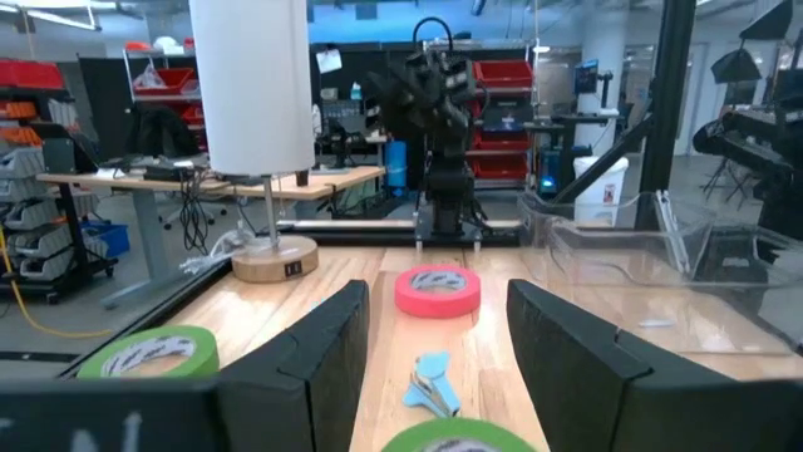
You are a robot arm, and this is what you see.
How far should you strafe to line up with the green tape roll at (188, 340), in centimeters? left 24.3 centimeters
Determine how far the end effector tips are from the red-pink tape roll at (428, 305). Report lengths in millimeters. 409 millimeters
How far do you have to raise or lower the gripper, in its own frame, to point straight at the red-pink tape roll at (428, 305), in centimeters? down 20.8 centimeters
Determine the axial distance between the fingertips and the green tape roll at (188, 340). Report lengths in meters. 0.269 meters
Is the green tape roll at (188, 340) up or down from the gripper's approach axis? down
